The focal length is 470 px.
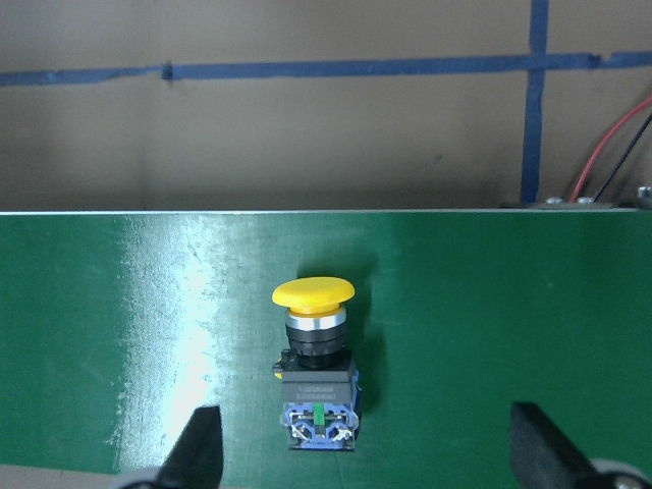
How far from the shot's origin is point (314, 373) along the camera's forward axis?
0.717 ft

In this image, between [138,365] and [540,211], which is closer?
[540,211]

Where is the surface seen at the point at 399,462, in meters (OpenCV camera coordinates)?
(0.037, 0.113, 0.247)

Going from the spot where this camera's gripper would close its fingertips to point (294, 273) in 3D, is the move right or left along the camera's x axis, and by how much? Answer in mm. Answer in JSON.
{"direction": "left", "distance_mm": 29}

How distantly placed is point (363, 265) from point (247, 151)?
4.96 inches

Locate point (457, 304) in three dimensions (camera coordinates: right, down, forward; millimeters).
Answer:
(64, 30, 236)

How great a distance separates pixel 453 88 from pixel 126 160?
0.223 m

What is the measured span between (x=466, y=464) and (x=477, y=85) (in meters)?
0.216

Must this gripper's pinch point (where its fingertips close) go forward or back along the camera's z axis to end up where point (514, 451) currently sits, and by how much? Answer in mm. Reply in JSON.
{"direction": "back", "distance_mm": 19}

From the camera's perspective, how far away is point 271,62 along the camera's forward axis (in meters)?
0.307

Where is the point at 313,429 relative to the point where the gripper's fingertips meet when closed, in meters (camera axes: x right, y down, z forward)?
(-0.019, 0.030, 0.064)

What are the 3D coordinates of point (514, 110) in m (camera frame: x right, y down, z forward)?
(0.114, -0.082, 0.288)

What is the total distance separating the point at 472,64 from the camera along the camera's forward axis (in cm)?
29.0

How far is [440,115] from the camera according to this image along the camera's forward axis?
0.967 feet

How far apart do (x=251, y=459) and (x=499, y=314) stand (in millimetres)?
154

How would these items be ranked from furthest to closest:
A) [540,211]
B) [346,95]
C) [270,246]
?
[346,95] > [270,246] > [540,211]

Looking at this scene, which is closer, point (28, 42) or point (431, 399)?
point (431, 399)

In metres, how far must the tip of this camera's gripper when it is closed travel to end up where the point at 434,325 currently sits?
0.090

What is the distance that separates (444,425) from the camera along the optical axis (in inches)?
9.52

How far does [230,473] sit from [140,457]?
0.054m

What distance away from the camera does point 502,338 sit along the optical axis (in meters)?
0.234

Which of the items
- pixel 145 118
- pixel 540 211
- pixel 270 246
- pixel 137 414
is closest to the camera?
pixel 540 211

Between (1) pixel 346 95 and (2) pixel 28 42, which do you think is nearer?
(1) pixel 346 95

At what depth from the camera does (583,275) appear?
0.225m

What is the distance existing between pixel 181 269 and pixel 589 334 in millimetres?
209

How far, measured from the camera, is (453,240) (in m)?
0.232

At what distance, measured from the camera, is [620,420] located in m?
0.229
